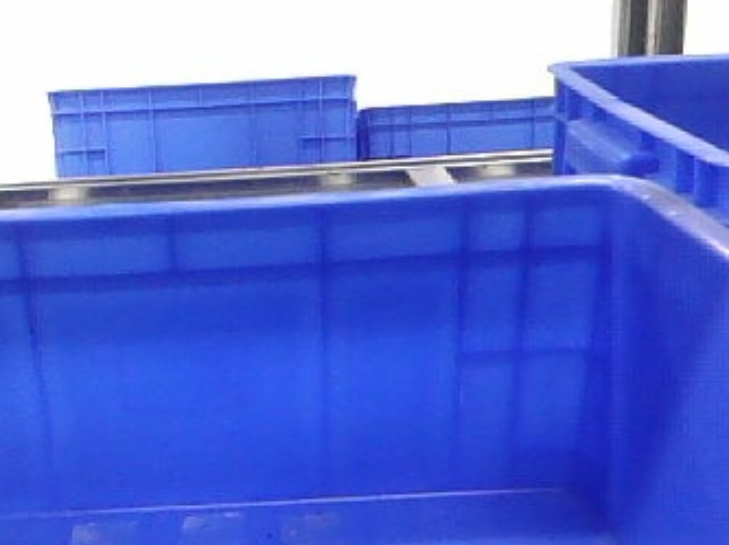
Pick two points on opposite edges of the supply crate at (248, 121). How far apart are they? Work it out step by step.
Actual size ≈ 42.2 cm
Opposite edges: (55, 135), (356, 118)
Apparent size = sqrt((356 - 55)^2 + (135 - 118)^2) = 301 px
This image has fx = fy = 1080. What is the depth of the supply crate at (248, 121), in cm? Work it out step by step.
Depth = focal length * actual size / apparent size = 1080 * 42.2 / 301 = 151.4 cm
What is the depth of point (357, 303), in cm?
50.8
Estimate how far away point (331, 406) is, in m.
0.530
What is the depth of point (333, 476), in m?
0.547
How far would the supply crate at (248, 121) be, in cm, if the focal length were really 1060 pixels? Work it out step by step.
Depth = focal length * actual size / apparent size = 1060 * 42.2 / 301 = 148.6 cm
